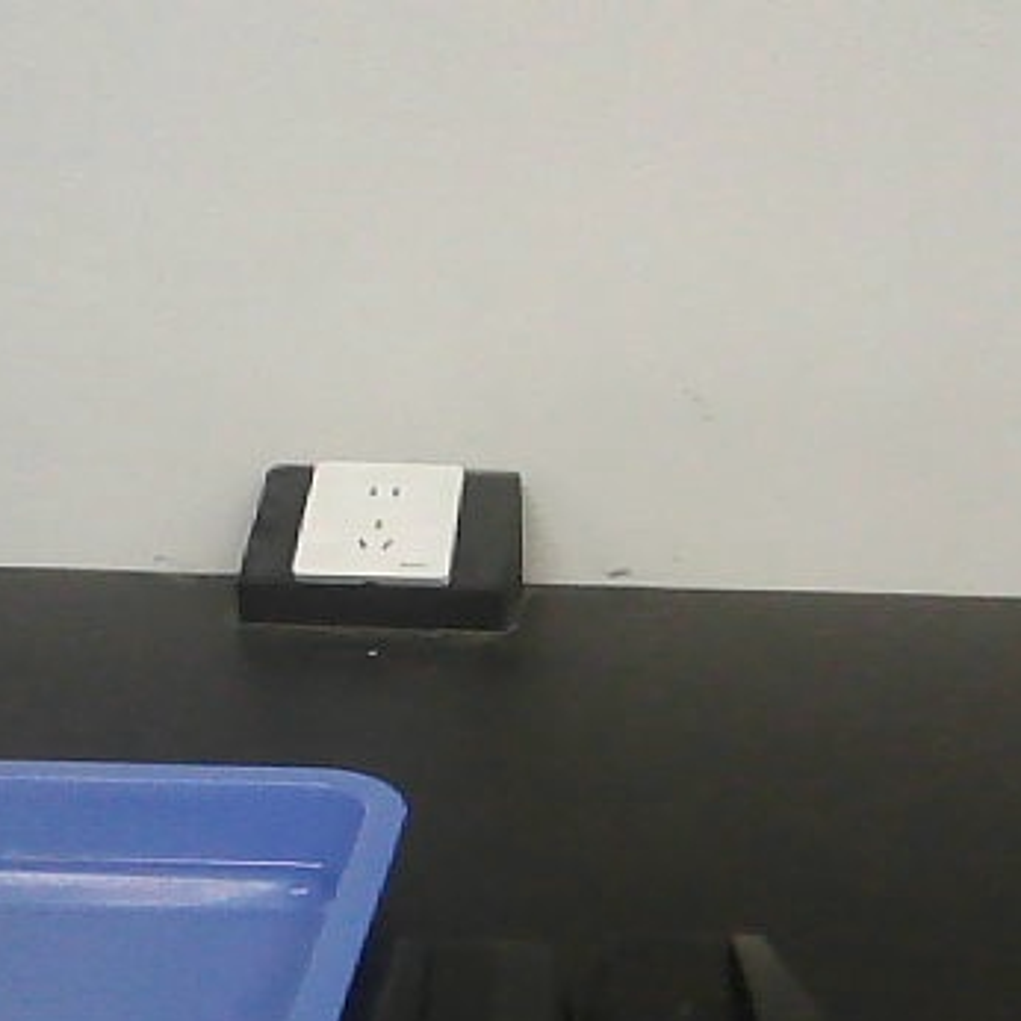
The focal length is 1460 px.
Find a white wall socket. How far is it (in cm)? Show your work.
Pixel: (379, 517)
Endpoints: (303, 521), (456, 525)
Size in pixels = √((456 - 303)² + (525 - 521)²) = 153 px
Real size ≈ 8.4 cm
Depth = focal length × real size / size in pixels = 1460 × 8.4 / 153 = 80.2 cm
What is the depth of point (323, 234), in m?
0.808
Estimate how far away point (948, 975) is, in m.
0.466
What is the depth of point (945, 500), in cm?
83.3
